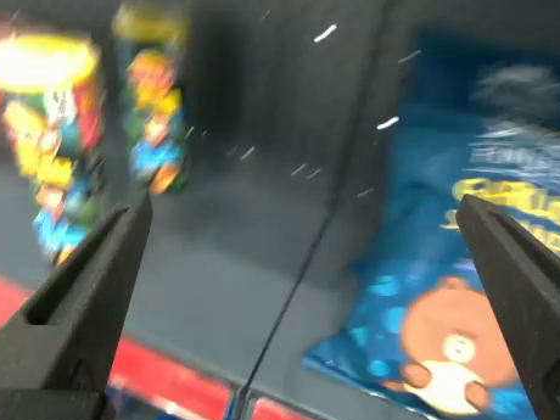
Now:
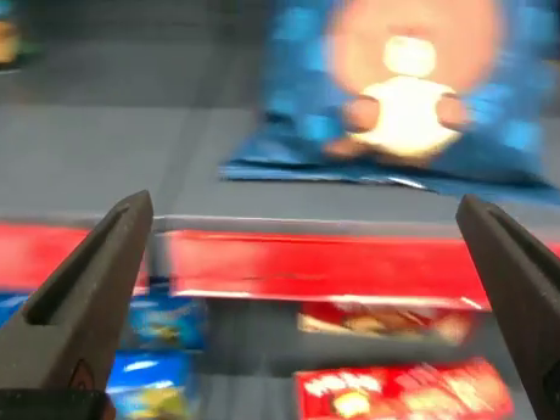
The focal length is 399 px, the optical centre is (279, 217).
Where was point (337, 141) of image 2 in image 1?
[393, 382]
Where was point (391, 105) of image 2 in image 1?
[439, 379]
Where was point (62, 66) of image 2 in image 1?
[206, 200]
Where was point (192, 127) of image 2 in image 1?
[289, 300]
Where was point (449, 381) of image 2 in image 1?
out of view
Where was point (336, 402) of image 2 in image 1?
out of view
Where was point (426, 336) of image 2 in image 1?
out of view
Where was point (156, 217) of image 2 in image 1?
[247, 388]
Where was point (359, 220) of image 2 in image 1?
out of view
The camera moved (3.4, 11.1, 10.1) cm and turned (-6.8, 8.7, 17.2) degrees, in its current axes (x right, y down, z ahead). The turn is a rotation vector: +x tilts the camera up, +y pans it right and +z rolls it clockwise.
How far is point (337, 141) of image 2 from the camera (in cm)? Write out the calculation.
In image 1: (393, 382)
Lens distortion: small
Corrected for the turn = (393, 382) rotated by (6.8, -8.7, -17.2) degrees = (361, 296)
Parallax in y = 296 - 141 = 155 px
Pixels from centre = 296 - 217 = 79 px
Depth = (focal length * move down - pixels from centre * move ahead) / parallax = (399 * 11.1 - 79 * 10.1) / 155 = (4428.9 - 797.9) / 155 = 3631 / 155 = 23.4 cm
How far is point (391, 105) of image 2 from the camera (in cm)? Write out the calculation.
In image 1: (439, 379)
Lens distortion: small
Corrected for the turn = (439, 379) rotated by (6.8, -8.7, -17.2) degrees = (399, 279)
Parallax in y = 279 - 105 = 174 px
Pixels from centre = 279 - 217 = 62 px
Depth = (focal length * move down - pixels from centre * move ahead) / parallax = (399 * 11.1 - 62 * 10.1) / 174 = (4428.9 - 626.2) / 174 = 3802.7 / 174 = 21.9 cm
